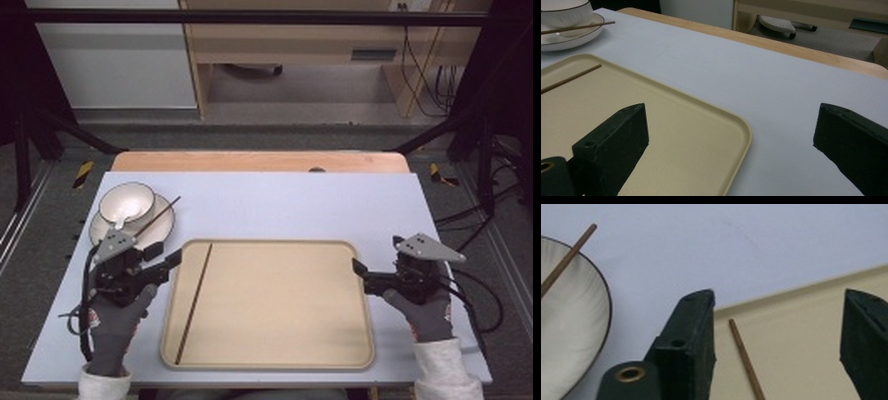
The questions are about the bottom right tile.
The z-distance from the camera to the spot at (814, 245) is fourteen inches.
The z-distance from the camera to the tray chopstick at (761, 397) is nine inches.
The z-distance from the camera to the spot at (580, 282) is ten inches.
